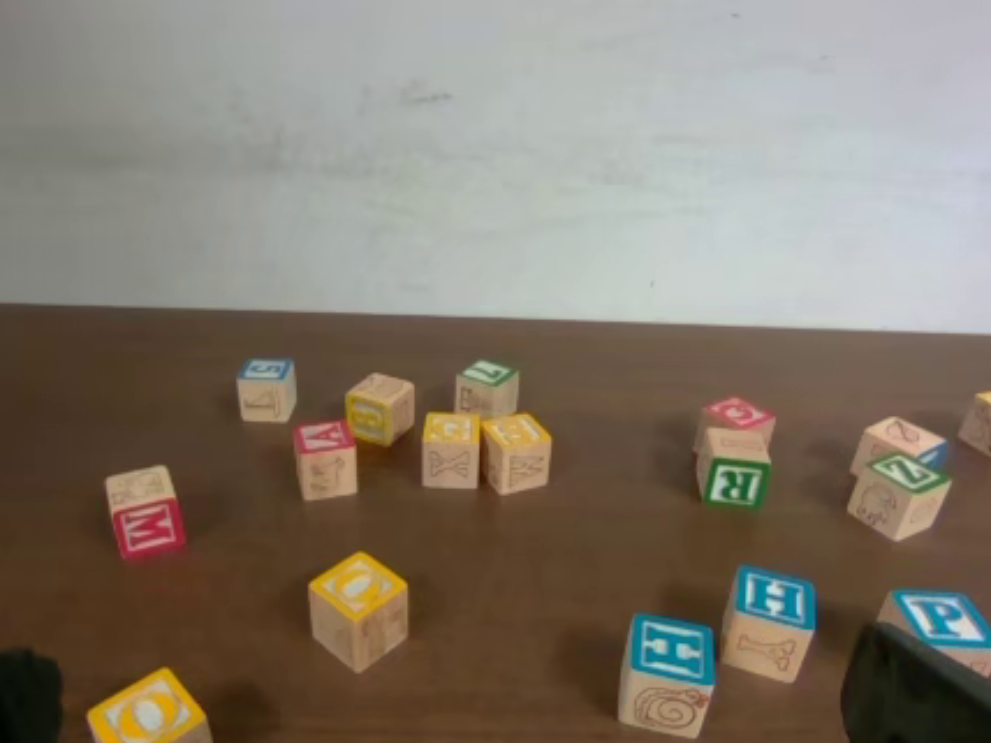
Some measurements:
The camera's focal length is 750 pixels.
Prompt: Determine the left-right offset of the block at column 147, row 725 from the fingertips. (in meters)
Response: left 0.093 m

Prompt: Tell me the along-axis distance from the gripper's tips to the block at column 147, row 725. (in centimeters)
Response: 10.7 cm

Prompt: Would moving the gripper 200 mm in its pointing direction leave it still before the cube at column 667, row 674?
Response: no

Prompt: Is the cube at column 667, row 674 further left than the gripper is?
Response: no

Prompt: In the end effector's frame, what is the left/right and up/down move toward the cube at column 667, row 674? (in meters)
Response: right 0.086 m / down 0.129 m

